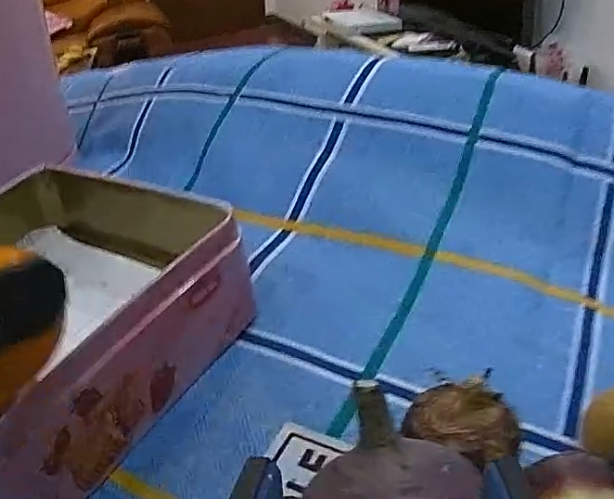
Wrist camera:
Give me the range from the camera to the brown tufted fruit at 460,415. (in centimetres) Roughly 16.4 cm from the viewpoint.
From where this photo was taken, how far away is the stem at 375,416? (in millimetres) The camera is 132 mm from the stem at 375,416.
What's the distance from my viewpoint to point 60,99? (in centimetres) The depth is 38.3 cm.
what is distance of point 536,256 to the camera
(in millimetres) Looks like 251 mm.
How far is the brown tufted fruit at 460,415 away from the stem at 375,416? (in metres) 0.045 m or so.
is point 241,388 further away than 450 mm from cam Nope.
